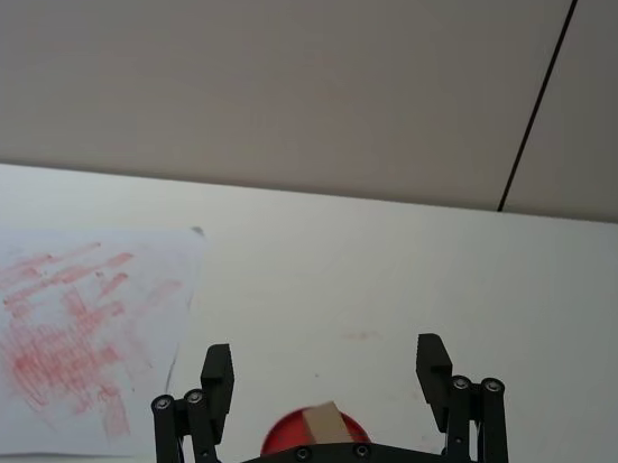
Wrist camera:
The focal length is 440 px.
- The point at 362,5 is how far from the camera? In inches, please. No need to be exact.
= 14
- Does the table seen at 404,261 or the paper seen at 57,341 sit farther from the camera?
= table
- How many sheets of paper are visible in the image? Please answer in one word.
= One
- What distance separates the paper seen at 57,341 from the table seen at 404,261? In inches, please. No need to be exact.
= 11
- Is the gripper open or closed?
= The gripper is open.
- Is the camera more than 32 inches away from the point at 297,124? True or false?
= false
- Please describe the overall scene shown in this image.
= The image shows a white surface set against a plain, light greyish-beige backdrop with a dark line at the upper right. A white sheet covered with reddish scribbles lies on the left, and a round red object with a tan, block-like piece on it is partly visible at the bottom. The black fingers of a gripper extend into the lower part of the view.
